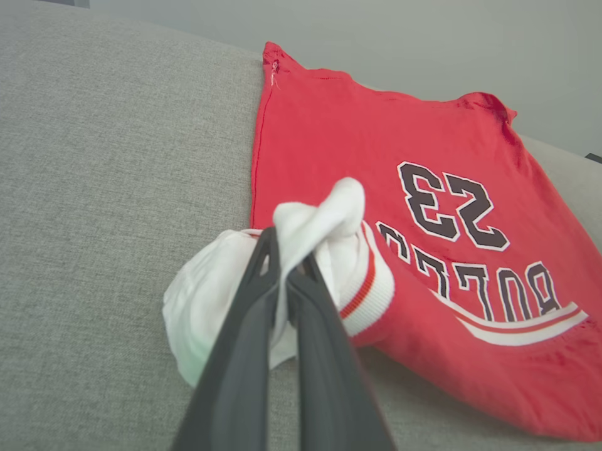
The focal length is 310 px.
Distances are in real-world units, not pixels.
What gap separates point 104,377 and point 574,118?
0.930 meters

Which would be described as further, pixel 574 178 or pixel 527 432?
pixel 574 178

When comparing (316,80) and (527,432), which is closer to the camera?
(527,432)

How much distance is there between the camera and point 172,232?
170 millimetres

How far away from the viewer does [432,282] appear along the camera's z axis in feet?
0.686

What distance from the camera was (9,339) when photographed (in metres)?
0.119

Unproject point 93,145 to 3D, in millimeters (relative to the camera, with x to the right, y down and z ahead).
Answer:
(-136, -53, 185)

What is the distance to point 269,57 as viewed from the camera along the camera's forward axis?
12.53 inches

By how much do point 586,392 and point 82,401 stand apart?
0.924 ft

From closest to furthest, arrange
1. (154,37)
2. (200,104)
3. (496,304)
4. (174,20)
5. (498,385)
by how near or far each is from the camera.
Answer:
(498,385) < (496,304) < (200,104) < (154,37) < (174,20)

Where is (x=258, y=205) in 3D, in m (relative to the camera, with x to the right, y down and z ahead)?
(-0.027, -0.013, 0.196)

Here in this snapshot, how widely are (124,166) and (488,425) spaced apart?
262 millimetres

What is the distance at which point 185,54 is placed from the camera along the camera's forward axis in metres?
0.292

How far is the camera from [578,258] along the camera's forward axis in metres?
0.285

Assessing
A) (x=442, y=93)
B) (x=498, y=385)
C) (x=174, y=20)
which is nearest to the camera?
(x=498, y=385)

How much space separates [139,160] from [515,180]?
1.196 ft

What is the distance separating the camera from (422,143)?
320mm

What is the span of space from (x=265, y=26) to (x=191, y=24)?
13.8 centimetres

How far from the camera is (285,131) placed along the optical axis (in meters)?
0.254

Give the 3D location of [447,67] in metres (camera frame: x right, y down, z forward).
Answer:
(0.280, -0.304, 0.600)

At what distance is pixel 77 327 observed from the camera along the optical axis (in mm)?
131

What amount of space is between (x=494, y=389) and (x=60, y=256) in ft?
0.751

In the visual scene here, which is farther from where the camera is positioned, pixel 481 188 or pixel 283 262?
pixel 481 188
